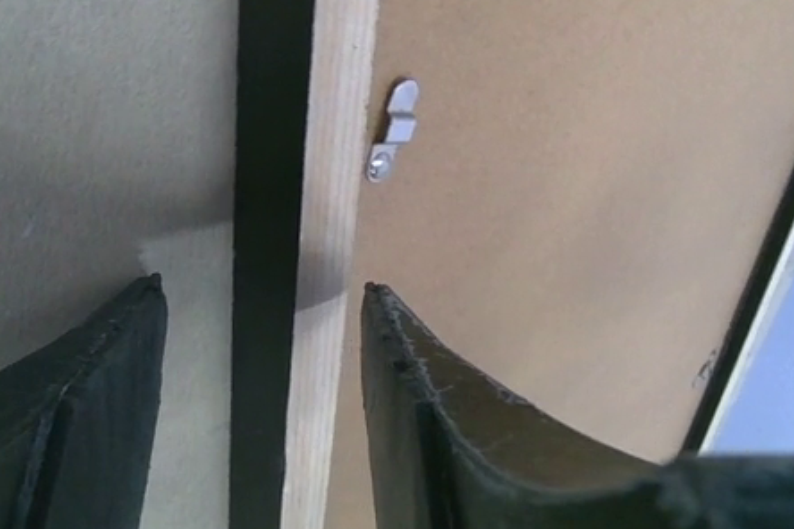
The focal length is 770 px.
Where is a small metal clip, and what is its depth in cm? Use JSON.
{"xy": [399, 131], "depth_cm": 16.5}
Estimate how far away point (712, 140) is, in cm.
28.0
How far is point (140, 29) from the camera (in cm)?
12.4
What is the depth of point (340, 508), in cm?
22.2
